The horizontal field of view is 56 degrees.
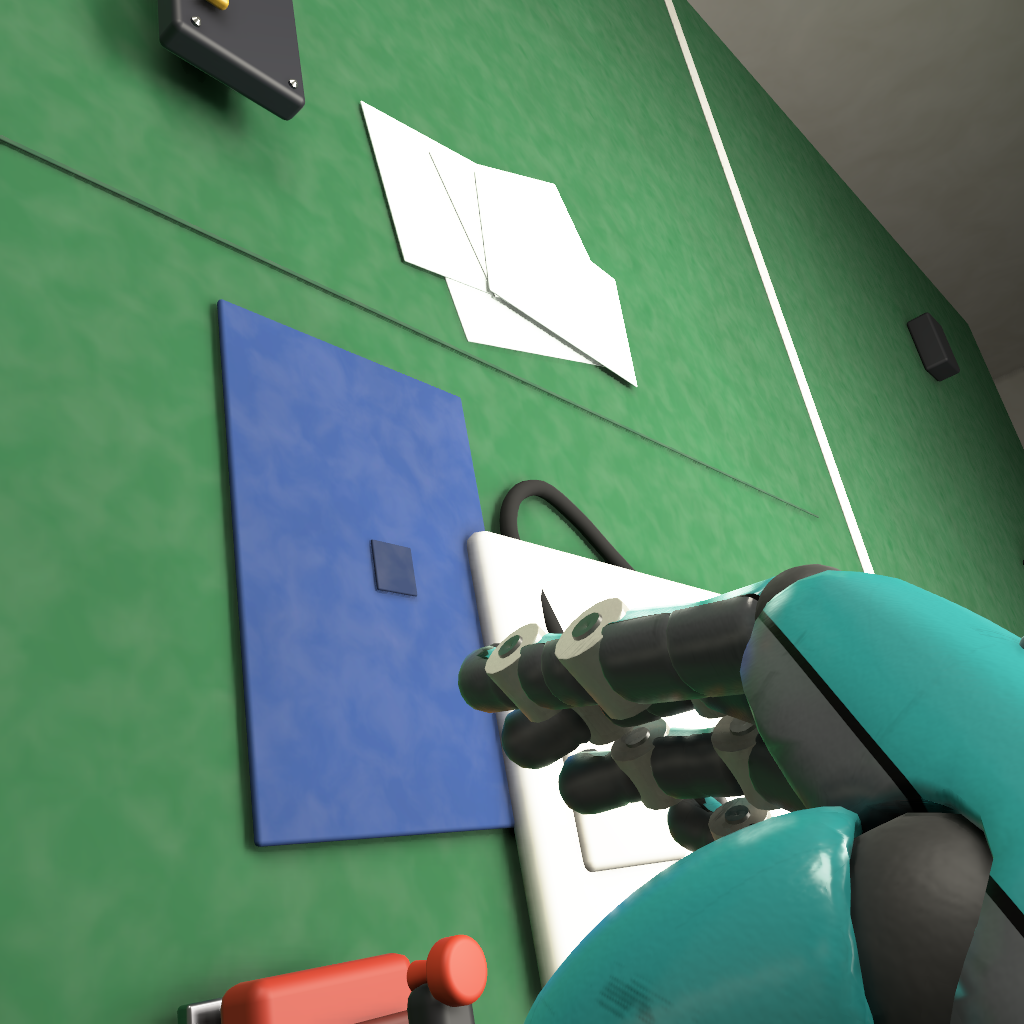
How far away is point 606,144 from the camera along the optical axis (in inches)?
73.31

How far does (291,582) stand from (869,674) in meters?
0.76

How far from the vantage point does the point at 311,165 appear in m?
1.08

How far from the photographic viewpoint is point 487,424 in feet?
3.75

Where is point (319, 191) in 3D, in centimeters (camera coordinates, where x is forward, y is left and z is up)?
(107.0, 21.6, 35.9)

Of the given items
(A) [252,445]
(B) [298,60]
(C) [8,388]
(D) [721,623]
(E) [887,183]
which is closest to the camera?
(D) [721,623]

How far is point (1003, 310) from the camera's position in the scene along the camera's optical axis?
22.001 feet

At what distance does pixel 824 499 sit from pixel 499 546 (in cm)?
122.8

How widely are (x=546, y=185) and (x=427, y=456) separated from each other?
2.366 ft

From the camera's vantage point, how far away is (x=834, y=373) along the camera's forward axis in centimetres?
251.0

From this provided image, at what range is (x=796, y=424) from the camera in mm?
2080

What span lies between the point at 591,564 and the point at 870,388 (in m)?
1.93

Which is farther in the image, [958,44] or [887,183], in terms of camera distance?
[887,183]

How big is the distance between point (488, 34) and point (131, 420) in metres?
1.18

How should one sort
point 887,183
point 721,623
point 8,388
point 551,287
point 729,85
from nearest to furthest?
1. point 721,623
2. point 8,388
3. point 551,287
4. point 729,85
5. point 887,183

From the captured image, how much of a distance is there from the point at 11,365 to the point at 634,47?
6.559 ft

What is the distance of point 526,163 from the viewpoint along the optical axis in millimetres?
1534

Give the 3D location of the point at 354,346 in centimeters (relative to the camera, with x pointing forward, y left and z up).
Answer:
(100.7, 16.6, 17.5)

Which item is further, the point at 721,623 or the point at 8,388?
the point at 8,388

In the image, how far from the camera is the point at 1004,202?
5.56m

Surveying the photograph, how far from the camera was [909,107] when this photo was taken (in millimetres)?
4708

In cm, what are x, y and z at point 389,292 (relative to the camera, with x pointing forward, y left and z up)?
(109.6, 14.1, 25.2)

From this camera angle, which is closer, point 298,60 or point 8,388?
point 8,388
